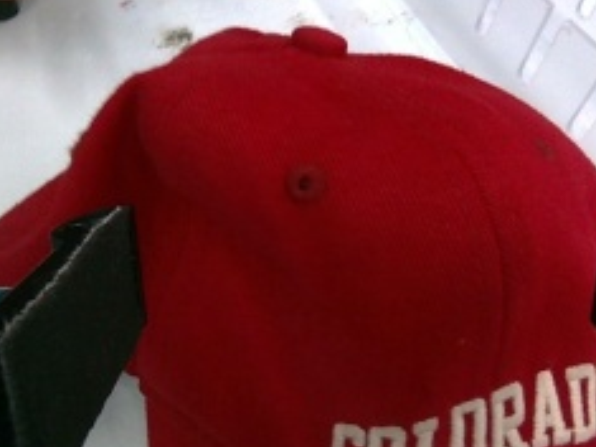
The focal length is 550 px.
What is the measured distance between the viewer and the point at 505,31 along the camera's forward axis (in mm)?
259

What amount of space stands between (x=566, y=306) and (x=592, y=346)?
0.042ft

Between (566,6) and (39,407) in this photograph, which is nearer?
(39,407)

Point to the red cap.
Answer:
(381, 275)

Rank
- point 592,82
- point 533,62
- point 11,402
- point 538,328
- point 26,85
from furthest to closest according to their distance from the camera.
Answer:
point 26,85 → point 533,62 → point 592,82 → point 538,328 → point 11,402

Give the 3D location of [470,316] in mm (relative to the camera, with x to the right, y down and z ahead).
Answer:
(30, 16, 95)

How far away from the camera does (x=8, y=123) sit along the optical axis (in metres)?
0.279

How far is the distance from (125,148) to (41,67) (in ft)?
0.764

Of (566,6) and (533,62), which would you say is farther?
(566,6)

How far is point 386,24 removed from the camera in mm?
334

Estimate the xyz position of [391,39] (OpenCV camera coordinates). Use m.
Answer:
(0.056, -0.110, 0.324)

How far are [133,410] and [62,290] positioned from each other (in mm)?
140

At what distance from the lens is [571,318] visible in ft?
0.336

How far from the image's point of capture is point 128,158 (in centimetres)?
11.4

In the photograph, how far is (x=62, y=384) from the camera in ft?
0.223

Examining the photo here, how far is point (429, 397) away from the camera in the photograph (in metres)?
0.100

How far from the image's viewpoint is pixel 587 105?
0.221 m

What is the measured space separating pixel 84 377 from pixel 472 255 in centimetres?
7.0
